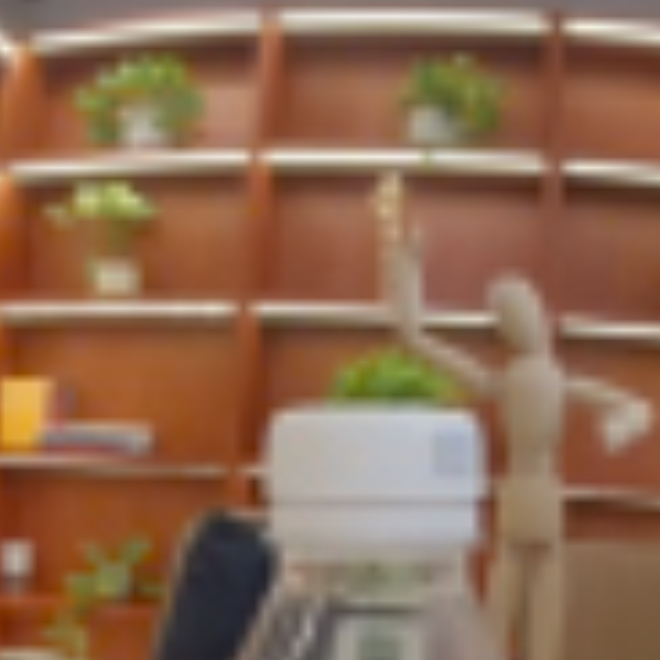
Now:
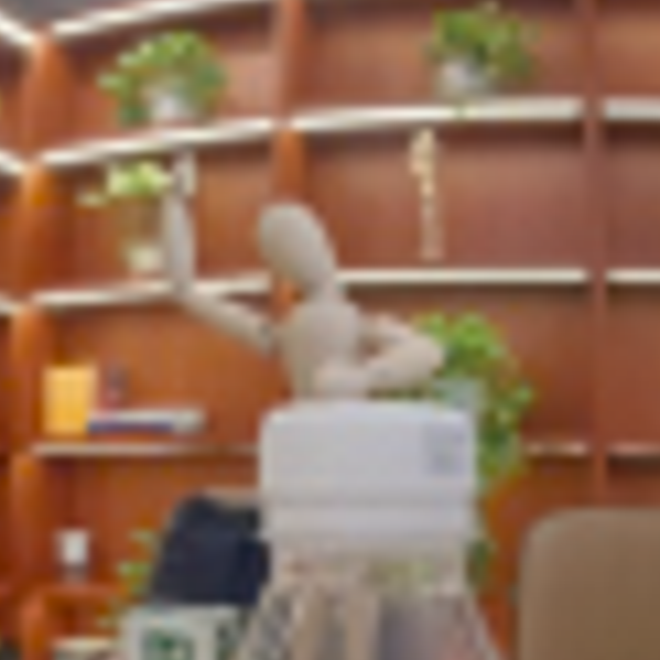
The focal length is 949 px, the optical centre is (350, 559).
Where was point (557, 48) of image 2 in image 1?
[523, 104]
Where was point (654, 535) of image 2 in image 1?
[649, 566]
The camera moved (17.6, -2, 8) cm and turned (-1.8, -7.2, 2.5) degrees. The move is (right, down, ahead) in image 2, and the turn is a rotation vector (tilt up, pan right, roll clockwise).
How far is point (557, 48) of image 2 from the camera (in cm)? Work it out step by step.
Match in image 1: (523, 104)
Lens distortion: too large to triangulate
Depth by eye ~ 222.2 cm
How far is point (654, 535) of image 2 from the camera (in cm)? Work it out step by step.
Match in image 1: (649, 566)
Lens distortion: too large to triangulate
Depth by eye ~ 99.1 cm
